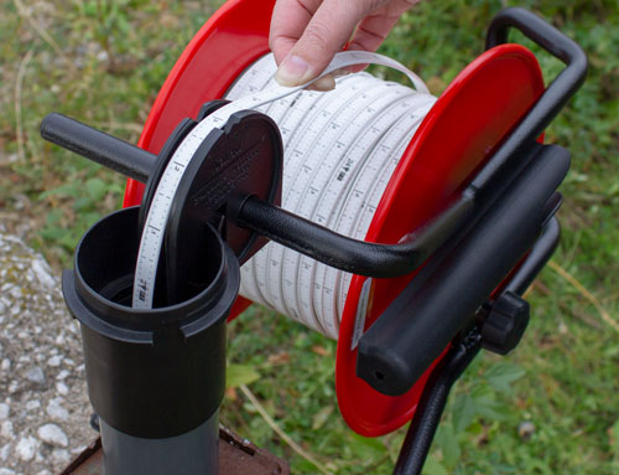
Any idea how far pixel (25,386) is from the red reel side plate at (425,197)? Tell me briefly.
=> Around 0.302 m, point to point.
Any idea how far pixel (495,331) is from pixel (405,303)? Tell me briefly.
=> Around 0.107 m, point to point.
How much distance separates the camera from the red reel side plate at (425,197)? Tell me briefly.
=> Depth: 0.621 m.
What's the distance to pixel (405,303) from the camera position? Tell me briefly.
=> Somewhere near 0.592 m.
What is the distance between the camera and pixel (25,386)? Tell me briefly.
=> Its depth is about 0.738 m.
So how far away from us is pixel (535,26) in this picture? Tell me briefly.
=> I'd say 0.727 m.
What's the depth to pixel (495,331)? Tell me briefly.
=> 0.677 m or so.
